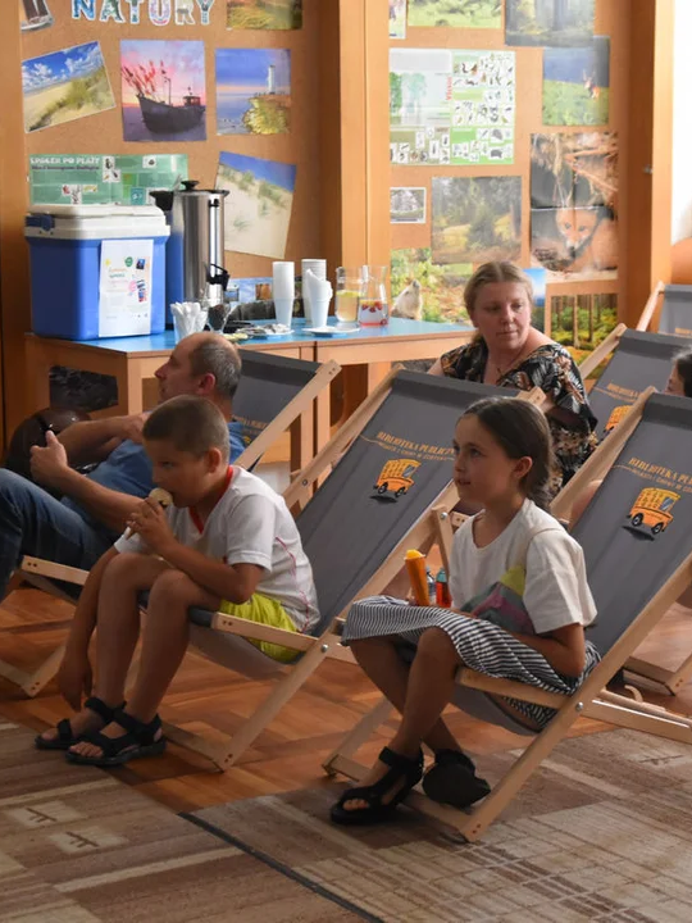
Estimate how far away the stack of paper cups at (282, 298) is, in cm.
645.7
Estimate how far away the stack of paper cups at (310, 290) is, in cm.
632.0
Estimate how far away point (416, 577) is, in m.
3.596
